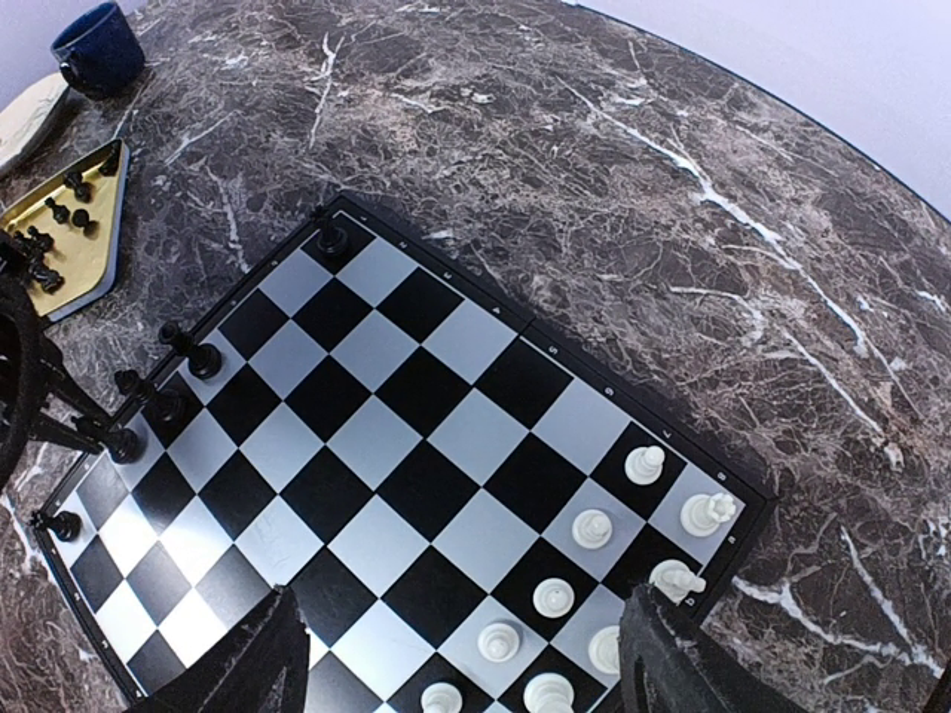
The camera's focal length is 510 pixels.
**I need to know whether the black pawn near <202, 357> is less than 20 in from the hand's fingertips.**
yes

**On which side, left or right, of the fingers is the gold tray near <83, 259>? Reply in plain English.**
Relative to the gripper, the gold tray is on the left.

**Which direction, left or right, aligns the end effector with the board near <397, 444>? Reply in plain English.**
To center on the board near <397, 444>, the arm must translate left.

**If the gripper moves 8.1 in in the direction it points, is it still short of the board near <397, 444>, or not?**
no

**How far vertically does the gold tray sit from the gripper's forward line, in the gripper's own frame? (in inches) Reply in plain English.**
In the wrist camera image, the vertical offset of the gold tray from the gripper's pointing line is 0.8 in up.

